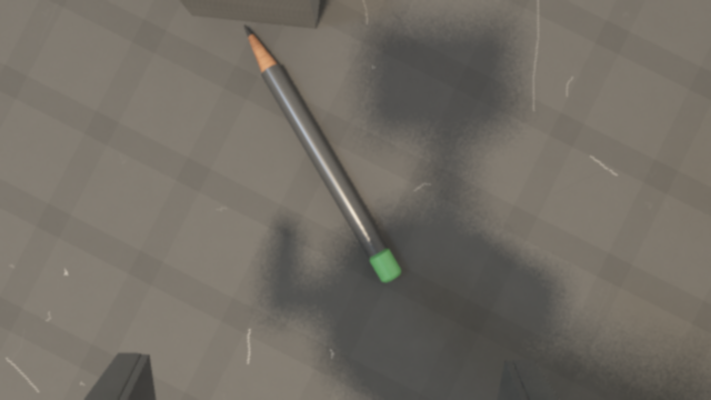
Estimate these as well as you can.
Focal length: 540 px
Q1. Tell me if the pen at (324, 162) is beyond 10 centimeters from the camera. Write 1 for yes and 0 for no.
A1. 1

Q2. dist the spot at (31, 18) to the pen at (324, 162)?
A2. 12.6 centimeters

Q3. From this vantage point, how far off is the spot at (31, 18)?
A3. 20.6 centimeters

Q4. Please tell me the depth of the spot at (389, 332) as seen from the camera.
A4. 20.1 centimeters

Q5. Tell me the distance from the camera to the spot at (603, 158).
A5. 20.2 centimeters

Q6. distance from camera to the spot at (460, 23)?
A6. 20.4 centimeters

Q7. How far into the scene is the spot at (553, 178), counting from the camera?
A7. 20.2 centimeters

